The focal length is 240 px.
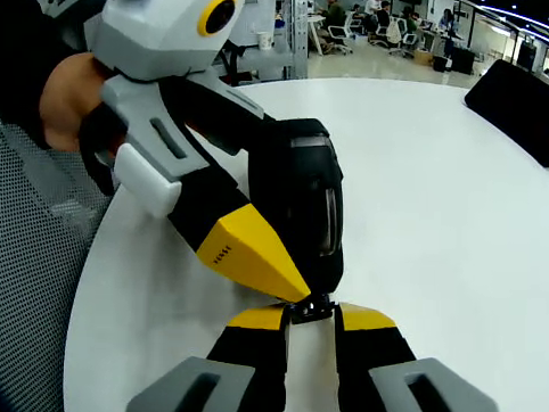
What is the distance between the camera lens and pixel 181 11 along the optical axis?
7.6 cm

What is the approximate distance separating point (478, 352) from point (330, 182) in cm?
14.7

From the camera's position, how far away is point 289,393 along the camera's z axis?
102mm

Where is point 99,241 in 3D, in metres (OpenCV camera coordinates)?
(-0.170, 0.037, 0.188)

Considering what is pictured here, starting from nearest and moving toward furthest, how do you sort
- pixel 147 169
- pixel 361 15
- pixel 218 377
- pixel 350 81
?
pixel 218 377 < pixel 147 169 < pixel 350 81 < pixel 361 15

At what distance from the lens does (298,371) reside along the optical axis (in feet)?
0.361

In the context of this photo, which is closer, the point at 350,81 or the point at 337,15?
the point at 350,81

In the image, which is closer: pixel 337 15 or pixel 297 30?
pixel 297 30

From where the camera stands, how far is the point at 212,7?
0.288 ft

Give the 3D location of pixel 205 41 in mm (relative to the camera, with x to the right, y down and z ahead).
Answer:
(-42, -92, 111)

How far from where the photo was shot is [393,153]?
235 millimetres

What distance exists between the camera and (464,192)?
184 millimetres

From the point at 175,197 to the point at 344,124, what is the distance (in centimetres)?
25.5

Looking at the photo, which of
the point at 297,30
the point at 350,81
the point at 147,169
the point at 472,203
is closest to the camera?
the point at 147,169

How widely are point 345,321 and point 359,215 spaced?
111mm

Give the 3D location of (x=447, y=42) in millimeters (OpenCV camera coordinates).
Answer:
(3060, -2991, 2806)

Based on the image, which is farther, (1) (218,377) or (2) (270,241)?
(2) (270,241)

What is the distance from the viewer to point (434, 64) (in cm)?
293.1

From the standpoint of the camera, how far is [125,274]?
162mm

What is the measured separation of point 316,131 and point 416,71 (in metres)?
4.008

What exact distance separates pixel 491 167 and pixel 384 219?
0.186m

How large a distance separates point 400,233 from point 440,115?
269 millimetres

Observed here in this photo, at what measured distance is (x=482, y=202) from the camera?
0.172 metres
